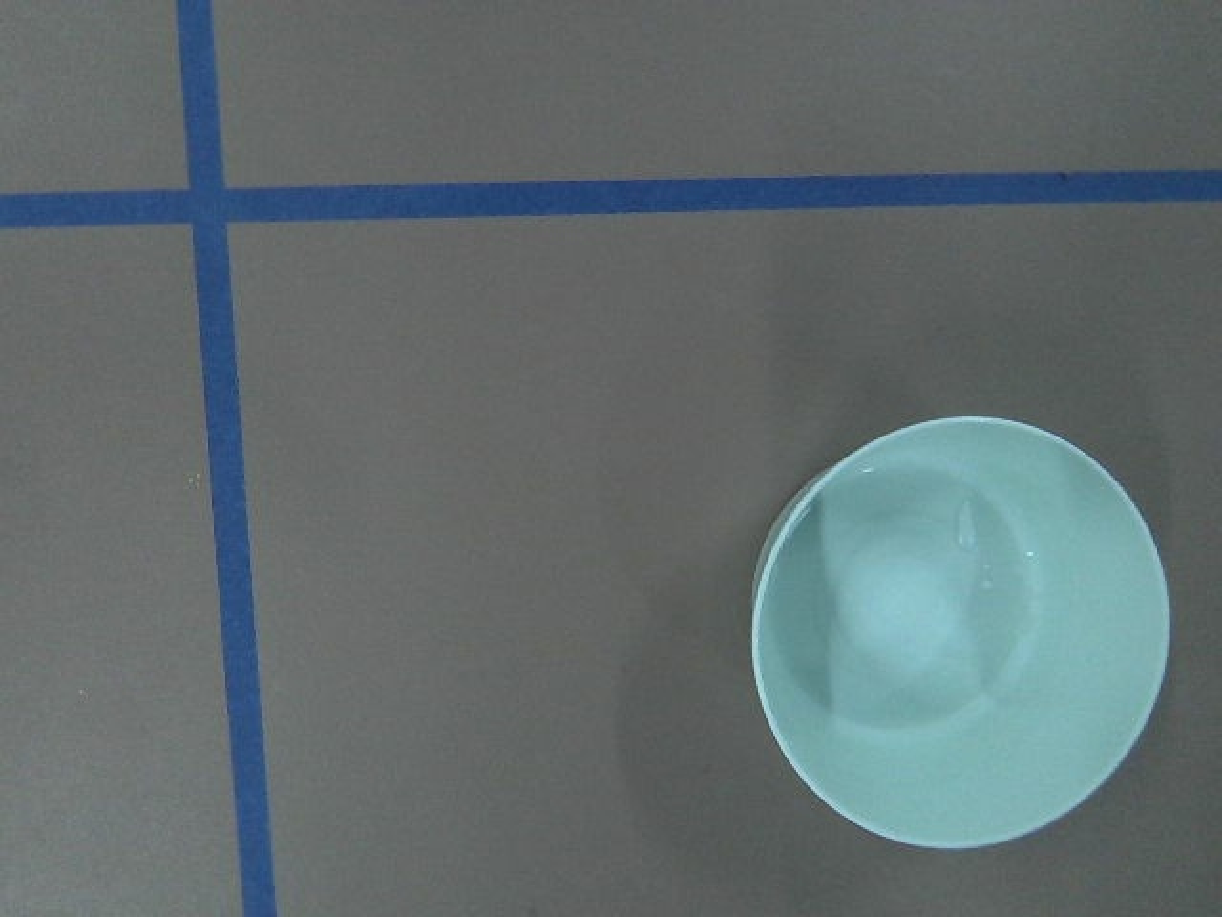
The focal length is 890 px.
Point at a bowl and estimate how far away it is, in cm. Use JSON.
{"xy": [961, 629], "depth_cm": 28.5}
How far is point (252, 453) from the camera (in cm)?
26.9
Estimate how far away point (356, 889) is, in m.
0.282
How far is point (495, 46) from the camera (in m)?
0.267
